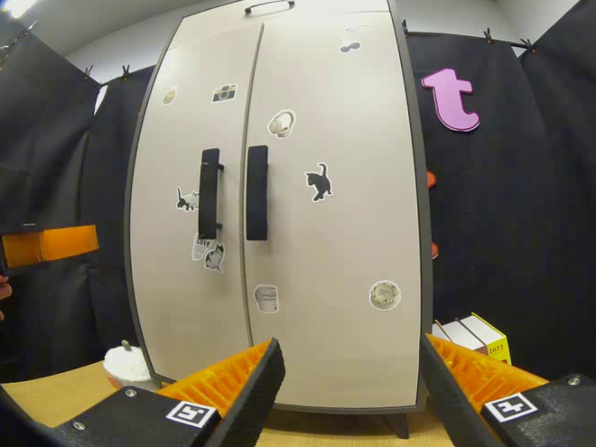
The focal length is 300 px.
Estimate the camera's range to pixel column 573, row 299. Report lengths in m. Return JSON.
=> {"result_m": 0.527}
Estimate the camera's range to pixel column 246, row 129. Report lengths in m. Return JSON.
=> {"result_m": 0.420}
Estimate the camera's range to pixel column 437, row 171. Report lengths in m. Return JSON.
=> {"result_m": 0.767}
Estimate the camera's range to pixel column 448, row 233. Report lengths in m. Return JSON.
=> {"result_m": 0.747}
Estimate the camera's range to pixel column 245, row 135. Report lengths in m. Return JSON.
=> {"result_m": 0.419}
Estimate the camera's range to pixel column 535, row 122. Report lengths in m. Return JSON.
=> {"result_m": 0.658}
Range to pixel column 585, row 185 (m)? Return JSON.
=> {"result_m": 0.506}
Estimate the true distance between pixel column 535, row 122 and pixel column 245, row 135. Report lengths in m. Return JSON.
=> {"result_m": 0.922}
